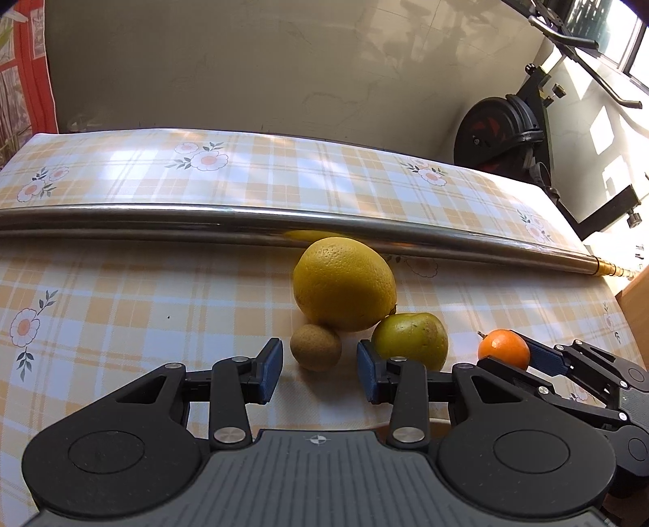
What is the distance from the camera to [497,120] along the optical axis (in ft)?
3.145

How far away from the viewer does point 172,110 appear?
3.579ft

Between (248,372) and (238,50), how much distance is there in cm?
128.9

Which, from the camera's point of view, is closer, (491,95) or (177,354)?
(177,354)

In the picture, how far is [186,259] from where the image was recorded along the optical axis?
0.667 ft

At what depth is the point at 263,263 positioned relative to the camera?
21.6 cm

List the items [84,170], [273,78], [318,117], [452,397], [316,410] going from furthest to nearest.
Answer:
[318,117], [273,78], [84,170], [316,410], [452,397]

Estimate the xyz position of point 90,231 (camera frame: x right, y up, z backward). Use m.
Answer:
(-0.173, 0.033, -0.180)

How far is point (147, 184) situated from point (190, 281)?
4.97 inches

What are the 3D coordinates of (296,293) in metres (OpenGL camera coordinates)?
(-0.013, -0.011, -0.175)

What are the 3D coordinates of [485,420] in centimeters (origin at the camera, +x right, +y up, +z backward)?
(4.1, -3.6, -6.1)

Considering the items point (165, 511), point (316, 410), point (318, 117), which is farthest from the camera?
point (318, 117)

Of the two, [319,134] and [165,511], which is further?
[319,134]

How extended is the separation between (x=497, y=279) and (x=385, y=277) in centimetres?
16.7

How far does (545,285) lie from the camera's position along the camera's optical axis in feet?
0.915

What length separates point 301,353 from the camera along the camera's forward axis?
6.43 inches

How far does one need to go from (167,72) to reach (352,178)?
3.894ft

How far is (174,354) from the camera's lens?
16.1cm

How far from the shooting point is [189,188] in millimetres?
250

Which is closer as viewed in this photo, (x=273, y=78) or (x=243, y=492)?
(x=243, y=492)

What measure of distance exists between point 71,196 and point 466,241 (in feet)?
1.226

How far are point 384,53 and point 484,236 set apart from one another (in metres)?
1.172

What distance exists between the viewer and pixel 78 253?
7.14 inches
